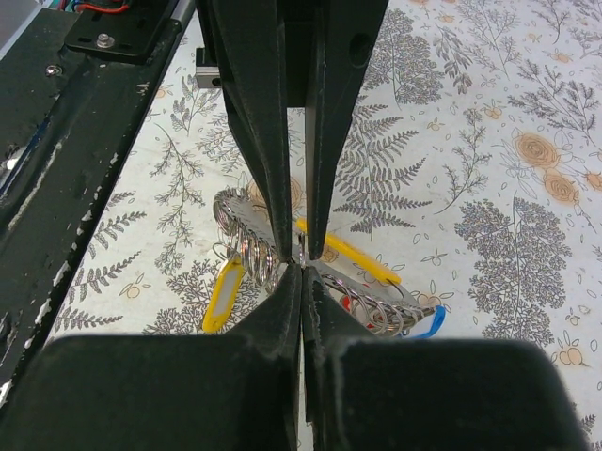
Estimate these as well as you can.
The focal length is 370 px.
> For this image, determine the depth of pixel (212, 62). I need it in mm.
It's roughly 164 mm from the lens.
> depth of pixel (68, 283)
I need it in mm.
Roughly 224 mm.
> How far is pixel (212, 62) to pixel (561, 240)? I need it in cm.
Looks like 27.6 cm.
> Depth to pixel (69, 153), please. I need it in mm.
Around 267 mm.
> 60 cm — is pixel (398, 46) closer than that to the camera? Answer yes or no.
Yes
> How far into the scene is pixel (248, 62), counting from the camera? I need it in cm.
It's about 11.5 cm away.
